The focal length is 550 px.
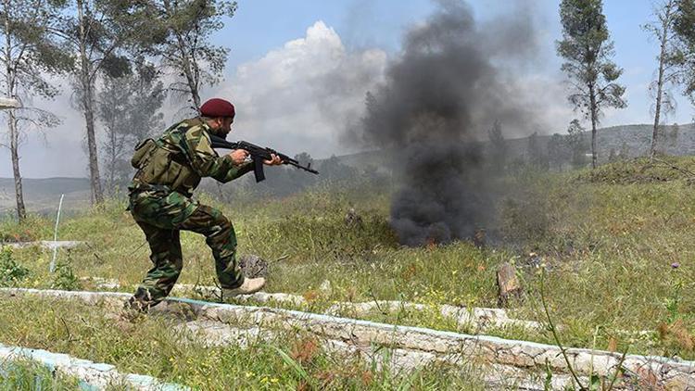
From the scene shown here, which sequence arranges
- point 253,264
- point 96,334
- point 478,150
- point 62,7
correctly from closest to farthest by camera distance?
point 96,334, point 253,264, point 478,150, point 62,7

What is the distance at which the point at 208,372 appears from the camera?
10.4ft

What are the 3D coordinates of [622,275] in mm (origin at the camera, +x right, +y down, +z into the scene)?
(2856, 833, 5766)

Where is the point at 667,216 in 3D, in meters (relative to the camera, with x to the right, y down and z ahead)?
(5.43, 0.35, 9.41)

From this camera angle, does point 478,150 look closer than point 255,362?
No

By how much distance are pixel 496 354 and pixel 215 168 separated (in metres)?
2.62

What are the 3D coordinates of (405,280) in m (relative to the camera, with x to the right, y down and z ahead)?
(0.66, 0.96, 6.28)

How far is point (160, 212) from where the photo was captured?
4.61 meters

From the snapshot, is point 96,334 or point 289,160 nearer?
point 96,334

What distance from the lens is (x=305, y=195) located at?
51.7 ft

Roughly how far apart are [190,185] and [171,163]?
27cm

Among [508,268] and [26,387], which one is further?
[508,268]

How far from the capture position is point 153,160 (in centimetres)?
461

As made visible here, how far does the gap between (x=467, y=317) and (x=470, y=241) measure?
419 cm

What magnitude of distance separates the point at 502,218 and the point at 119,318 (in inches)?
288

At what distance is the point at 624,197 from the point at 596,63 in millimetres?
13975

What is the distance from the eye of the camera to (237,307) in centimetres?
457

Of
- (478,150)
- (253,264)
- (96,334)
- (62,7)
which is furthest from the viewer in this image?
(62,7)

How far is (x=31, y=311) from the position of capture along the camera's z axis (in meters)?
4.56

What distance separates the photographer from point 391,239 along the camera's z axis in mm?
9273

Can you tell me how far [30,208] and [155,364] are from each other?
17309 mm

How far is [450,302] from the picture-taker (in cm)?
536

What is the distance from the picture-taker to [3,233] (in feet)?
44.1
